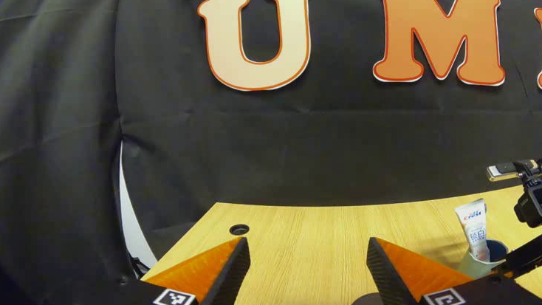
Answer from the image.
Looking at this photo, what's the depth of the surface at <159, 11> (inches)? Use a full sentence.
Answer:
The surface at <159, 11> sits 22.0 in from the camera.
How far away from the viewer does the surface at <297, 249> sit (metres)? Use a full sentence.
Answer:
From the lens, the surface at <297, 249> is about 0.544 m away.
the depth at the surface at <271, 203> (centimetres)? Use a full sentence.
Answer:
The surface at <271, 203> sits 75.5 cm from the camera.
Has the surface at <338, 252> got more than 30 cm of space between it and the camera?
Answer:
Yes.
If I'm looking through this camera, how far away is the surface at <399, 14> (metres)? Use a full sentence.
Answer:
The camera sees the surface at <399, 14> at a depth of 0.401 m.
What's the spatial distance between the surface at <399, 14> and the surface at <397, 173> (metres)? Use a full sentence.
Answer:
Going straight from the surface at <399, 14> to the surface at <397, 173> covers 0.482 m.
